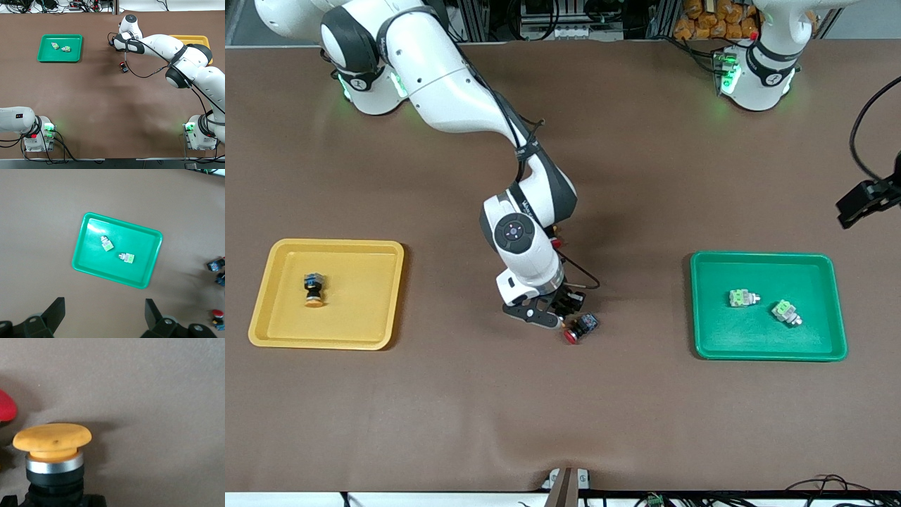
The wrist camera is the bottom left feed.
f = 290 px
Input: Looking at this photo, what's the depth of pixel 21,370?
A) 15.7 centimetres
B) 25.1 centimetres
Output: A) 15.7 centimetres
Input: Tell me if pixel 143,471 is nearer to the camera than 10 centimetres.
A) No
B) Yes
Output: A) No
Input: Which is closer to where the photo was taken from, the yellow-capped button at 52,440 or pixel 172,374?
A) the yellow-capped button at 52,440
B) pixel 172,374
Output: A) the yellow-capped button at 52,440
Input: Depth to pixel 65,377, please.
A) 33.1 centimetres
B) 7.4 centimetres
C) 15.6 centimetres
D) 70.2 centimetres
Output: C) 15.6 centimetres
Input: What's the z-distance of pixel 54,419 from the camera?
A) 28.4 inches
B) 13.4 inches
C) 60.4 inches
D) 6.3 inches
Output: D) 6.3 inches
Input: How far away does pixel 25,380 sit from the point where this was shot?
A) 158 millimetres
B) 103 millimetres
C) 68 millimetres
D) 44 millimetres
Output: A) 158 millimetres
